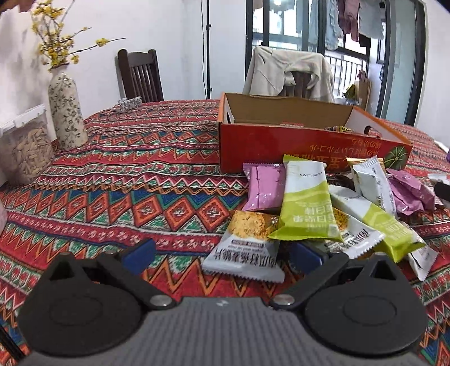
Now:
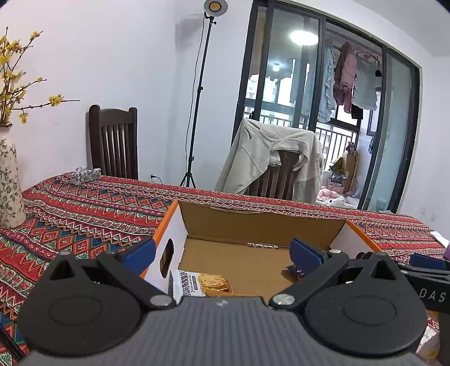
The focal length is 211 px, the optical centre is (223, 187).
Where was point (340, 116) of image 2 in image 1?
[348, 45]
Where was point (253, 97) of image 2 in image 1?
[260, 30]
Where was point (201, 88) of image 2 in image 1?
[209, 25]
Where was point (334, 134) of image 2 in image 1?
[344, 62]
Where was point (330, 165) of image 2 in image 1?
[343, 92]
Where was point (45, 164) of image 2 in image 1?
[88, 103]
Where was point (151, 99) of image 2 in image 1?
[164, 41]
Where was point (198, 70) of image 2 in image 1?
[204, 9]
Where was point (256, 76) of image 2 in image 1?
[260, 10]
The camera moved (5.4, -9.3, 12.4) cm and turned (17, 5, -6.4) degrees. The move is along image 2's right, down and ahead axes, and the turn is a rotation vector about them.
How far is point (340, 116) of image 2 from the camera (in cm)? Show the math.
Match in image 1: (348, 45)
Lens distortion: too large to triangulate
Depth by eye ≈ 330.5 cm
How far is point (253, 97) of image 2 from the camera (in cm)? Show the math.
Match in image 1: (260, 30)
Lens distortion: too large to triangulate
Depth by eye ≈ 183.1 cm
